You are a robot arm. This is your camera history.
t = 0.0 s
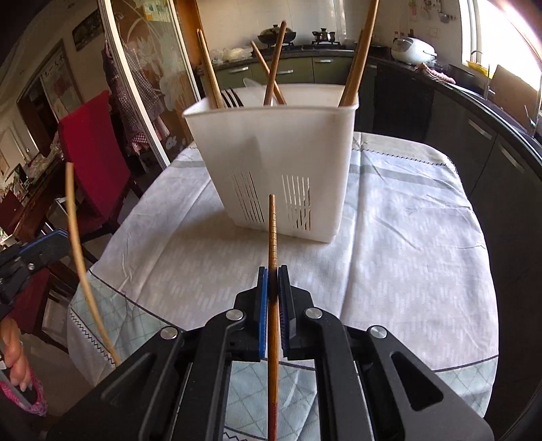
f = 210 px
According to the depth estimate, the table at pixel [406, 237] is 8 in from the camera.
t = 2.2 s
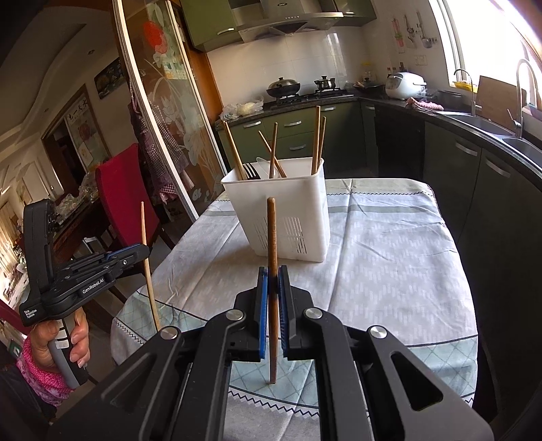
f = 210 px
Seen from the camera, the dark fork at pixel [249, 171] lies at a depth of 13 in.
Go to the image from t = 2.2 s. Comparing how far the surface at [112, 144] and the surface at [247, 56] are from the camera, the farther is the surface at [112, 144].
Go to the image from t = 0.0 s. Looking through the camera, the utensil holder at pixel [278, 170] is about 7 in away.
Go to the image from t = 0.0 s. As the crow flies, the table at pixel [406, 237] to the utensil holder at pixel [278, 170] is 7 in.
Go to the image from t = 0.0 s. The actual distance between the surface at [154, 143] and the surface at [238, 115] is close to 33 in.
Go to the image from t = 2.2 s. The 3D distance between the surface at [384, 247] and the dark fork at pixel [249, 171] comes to 10 in.
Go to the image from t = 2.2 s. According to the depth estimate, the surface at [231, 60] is 65 in from the camera.
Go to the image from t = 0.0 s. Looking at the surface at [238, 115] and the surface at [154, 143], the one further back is the surface at [154, 143].
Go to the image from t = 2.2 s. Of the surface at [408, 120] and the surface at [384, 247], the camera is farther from the surface at [408, 120].
